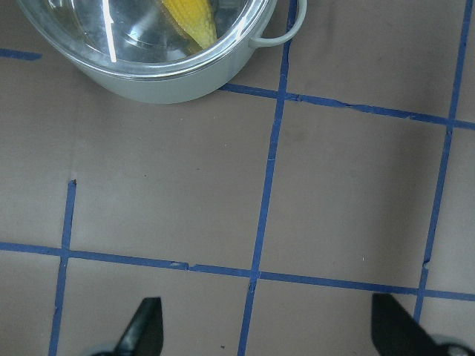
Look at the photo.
Q: Where along the depth axis is the corn at (191, 15), counting from the camera?
A: 34.7 cm
Q: Relative to the hand, does the corn at (191, 15) fall on the left or right?
A: left
